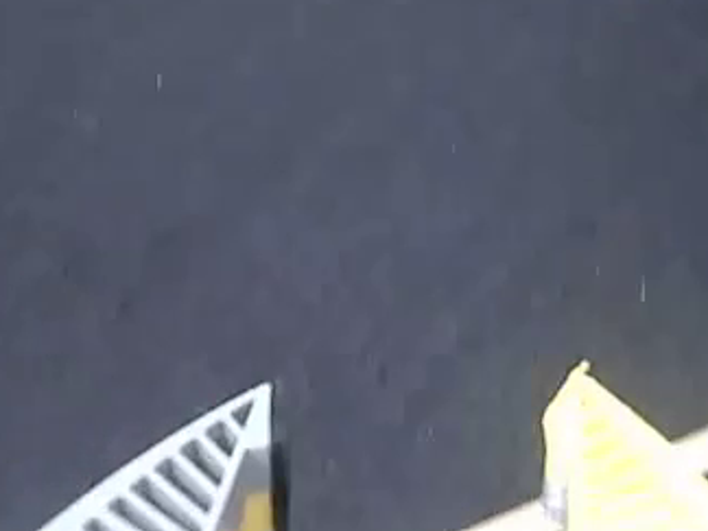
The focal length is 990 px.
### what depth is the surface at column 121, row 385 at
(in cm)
About 19.0 cm

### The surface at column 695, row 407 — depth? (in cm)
About 18.3 cm

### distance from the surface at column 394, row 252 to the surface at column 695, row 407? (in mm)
About 62 mm

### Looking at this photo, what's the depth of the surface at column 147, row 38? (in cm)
About 22.4 cm

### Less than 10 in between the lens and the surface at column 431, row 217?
Yes

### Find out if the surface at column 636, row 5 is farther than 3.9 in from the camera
Yes

